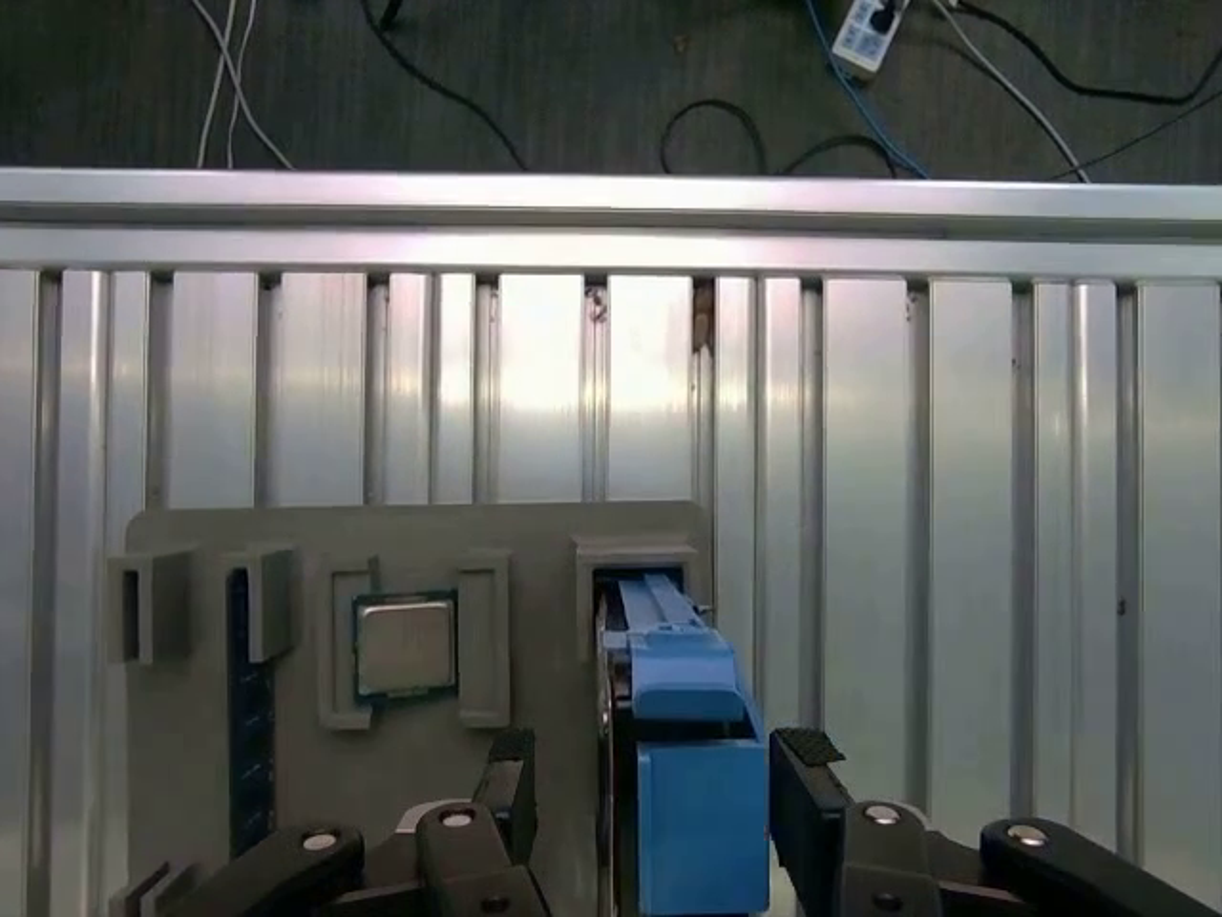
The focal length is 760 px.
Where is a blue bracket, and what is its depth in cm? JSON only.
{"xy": [701, 774], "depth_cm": 11.8}
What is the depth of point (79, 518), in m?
0.28
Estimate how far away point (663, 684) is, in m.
0.12
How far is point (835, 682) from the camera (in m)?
0.28
